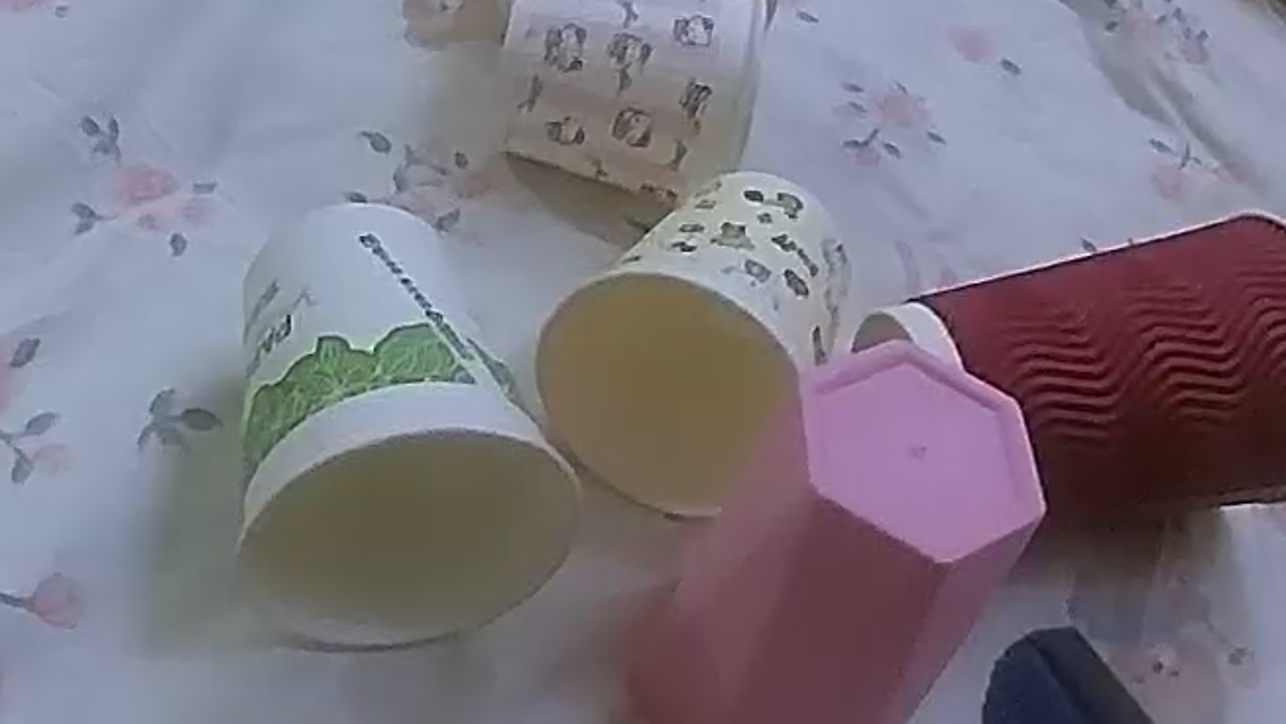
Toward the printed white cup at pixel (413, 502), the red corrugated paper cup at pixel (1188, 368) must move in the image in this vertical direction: down.
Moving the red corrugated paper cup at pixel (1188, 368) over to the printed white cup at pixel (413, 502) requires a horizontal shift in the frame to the left.
